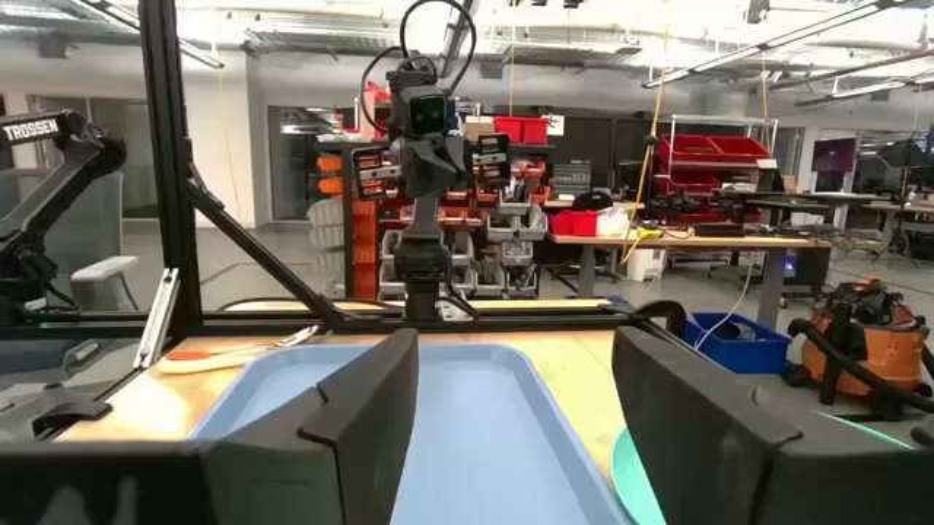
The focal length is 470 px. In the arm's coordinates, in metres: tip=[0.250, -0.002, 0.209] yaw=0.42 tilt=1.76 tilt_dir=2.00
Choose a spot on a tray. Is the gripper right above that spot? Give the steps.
Tray: at (501, 468)
Where the gripper would land: below the image
Gap right in the image ≈ 0.019 m
Gap up in the image ≈ 0.272 m
Image right, in the arm's axes = (cos(yaw), sin(yaw)) = (cos(0.42), sin(0.42)) = (0.913, 0.408)
Image up, in the arm's axes = (-sin(yaw), cos(yaw)) = (-0.408, 0.913)
Move = gap right · image right + gap up · image up = 0.019 · (0.913, 0.408) + 0.272 · (-0.408, 0.913) = (-0.094, 0.256) m
Goal = tip + move = (0.250, -0.002) + (-0.094, 0.256) = (0.156, 0.254) m
Length of the move = √((-0.094)² + 0.256²) = 0.273 m
Lined up (within 0.02 m)? 0.273 ≥ 0.02, so no
